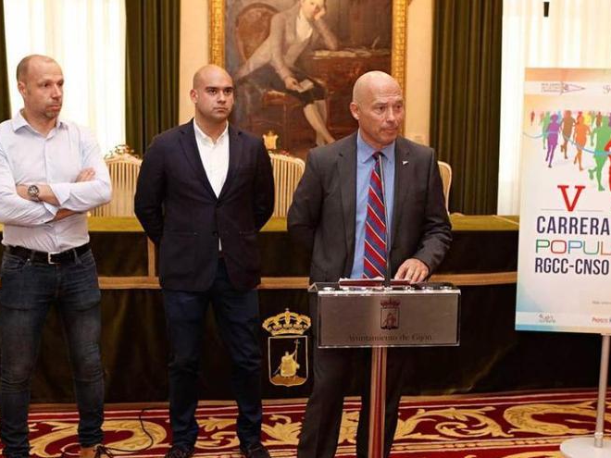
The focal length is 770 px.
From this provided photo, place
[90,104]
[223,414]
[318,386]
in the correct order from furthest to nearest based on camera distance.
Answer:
1. [90,104]
2. [223,414]
3. [318,386]

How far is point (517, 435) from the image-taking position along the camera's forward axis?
3556 millimetres

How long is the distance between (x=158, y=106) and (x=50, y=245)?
397 centimetres

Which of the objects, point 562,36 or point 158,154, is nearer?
point 158,154

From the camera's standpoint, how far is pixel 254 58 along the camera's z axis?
21.9 feet

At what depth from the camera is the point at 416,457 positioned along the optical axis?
3.30m

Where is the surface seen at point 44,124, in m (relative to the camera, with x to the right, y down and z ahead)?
(-0.98, -0.39, 2.91)

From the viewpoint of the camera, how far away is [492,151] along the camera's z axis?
700 centimetres

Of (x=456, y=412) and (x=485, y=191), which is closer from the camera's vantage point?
(x=456, y=412)

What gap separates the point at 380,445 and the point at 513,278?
209 centimetres

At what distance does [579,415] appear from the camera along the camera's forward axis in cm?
380

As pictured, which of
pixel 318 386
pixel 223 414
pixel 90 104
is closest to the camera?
pixel 318 386

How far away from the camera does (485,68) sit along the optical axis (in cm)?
685

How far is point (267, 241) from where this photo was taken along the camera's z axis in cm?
383

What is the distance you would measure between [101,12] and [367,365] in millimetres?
5031

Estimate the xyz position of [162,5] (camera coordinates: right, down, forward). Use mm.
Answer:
(-1210, -1897, 6536)

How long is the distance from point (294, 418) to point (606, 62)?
199 inches

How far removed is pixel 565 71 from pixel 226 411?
7.48ft

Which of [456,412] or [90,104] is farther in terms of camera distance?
[90,104]

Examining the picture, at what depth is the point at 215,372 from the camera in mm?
3913

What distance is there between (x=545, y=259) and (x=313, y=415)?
1.24 metres

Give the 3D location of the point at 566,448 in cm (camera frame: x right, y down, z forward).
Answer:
(114, 96, 330)

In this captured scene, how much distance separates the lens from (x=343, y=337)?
1947 mm
